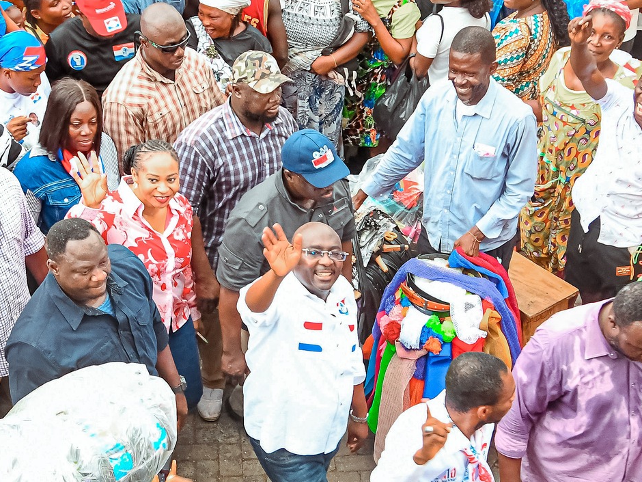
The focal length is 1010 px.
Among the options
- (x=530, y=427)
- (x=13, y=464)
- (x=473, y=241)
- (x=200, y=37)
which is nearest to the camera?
(x=13, y=464)

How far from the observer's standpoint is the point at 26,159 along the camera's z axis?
5297 millimetres

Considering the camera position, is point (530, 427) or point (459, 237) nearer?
point (530, 427)

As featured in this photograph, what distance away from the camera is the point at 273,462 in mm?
4370

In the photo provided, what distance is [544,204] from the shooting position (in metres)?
6.42

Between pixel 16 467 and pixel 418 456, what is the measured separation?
56.7 inches

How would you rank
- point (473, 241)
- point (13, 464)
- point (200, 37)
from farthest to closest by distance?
point (200, 37) → point (473, 241) → point (13, 464)

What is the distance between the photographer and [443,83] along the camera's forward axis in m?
5.72

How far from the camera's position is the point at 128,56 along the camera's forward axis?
6.07 metres

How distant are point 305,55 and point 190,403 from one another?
2442mm

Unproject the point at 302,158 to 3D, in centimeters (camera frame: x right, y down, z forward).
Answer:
(-9, -38, 476)

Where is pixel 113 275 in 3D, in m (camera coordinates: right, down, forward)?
(-0.92, 0.15, 4.43)

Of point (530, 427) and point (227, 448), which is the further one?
point (227, 448)

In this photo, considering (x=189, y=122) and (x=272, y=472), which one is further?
(x=189, y=122)

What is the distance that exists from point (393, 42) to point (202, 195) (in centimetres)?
207

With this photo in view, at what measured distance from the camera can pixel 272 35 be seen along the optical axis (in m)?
6.57

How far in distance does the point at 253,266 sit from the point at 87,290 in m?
0.97

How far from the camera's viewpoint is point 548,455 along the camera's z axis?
4354 millimetres

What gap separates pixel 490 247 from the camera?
18.6 ft

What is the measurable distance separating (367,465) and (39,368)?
2225 mm

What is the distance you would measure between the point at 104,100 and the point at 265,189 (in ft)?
4.21

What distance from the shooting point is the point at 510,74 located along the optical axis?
650cm

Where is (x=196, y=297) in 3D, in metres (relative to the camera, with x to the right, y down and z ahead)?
(-0.69, 0.31, 5.60)
